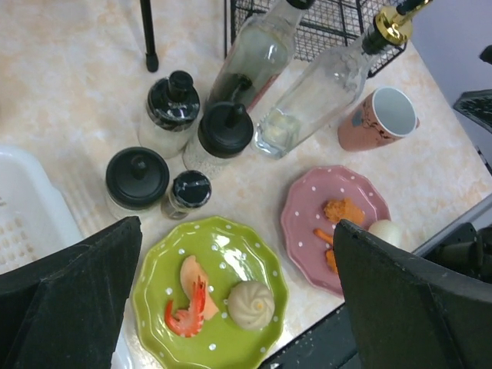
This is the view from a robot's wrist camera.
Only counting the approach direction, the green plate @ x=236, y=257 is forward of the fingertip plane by 12.9 cm.
